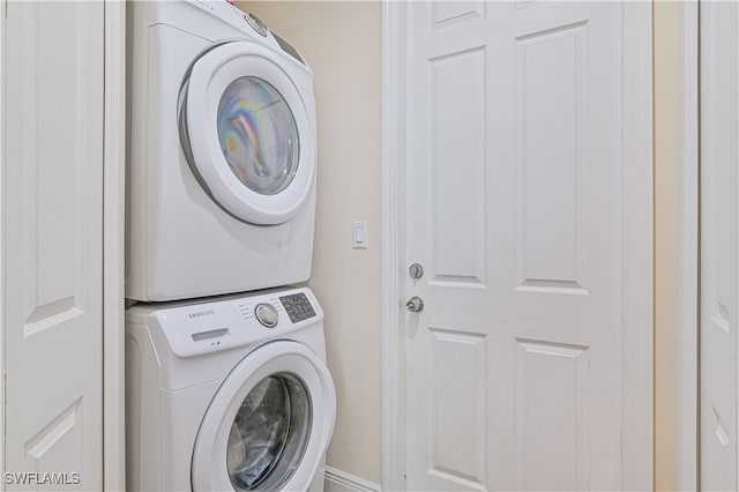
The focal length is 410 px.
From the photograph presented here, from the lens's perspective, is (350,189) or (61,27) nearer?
(61,27)

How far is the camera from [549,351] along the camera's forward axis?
1334mm

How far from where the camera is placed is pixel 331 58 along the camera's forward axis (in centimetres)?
169

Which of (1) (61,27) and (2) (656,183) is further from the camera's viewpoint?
(2) (656,183)

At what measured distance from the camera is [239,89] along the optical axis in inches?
48.6

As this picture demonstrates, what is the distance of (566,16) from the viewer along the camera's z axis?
4.26 ft

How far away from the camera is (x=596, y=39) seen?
4.12 feet

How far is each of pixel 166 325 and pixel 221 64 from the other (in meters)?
0.70

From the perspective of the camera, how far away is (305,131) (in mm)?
1438

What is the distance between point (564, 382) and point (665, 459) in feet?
1.03

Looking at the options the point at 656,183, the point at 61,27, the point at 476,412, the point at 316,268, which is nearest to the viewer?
the point at 61,27

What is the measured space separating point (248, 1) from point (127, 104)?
1.10 meters

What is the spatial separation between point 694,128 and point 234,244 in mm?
1232

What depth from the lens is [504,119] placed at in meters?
1.40

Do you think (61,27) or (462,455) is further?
(462,455)

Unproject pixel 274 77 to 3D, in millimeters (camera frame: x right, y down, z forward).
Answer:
(-305, -539, 1316)

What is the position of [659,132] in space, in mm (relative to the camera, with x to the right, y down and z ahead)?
(827, -324, 1169)

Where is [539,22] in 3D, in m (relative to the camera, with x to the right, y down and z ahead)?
(0.56, -0.73, 1.34)

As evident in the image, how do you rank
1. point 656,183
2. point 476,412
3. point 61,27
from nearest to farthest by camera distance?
point 61,27
point 656,183
point 476,412

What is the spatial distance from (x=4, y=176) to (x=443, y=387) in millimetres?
1358

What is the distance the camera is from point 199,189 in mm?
1094

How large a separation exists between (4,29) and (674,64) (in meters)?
1.49

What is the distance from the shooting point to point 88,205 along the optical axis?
851 mm
